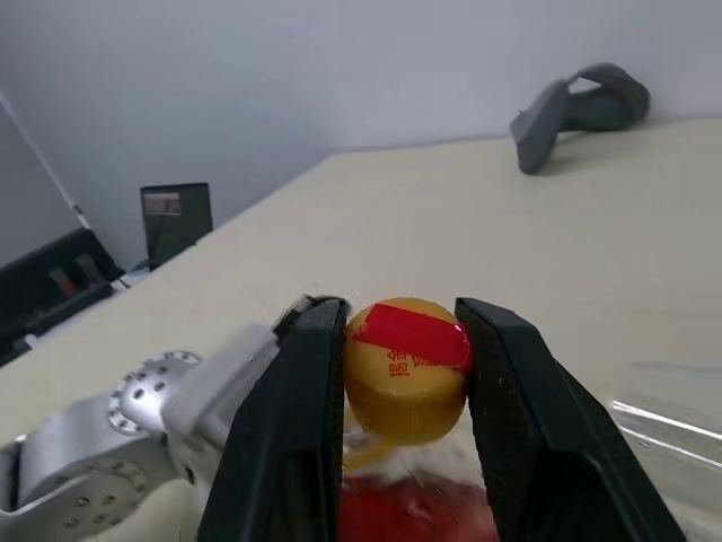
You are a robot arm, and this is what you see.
the surface at (520, 174)–the surface at (542, 165) distance: 0.05 meters.
larger camera distance the surface at (542, 165) or the surface at (584, 400): The surface at (542, 165).
the surface at (85, 408) distance from viewpoint: 0.23 meters.
distance from the surface at (61, 499) to the surface at (245, 352): 0.13 meters.
dist the surface at (537, 122) to the surface at (85, 408): 0.48 meters.
the surface at (245, 352) observed depth: 0.15 meters.
the surface at (61, 499) observed depth: 0.20 meters.
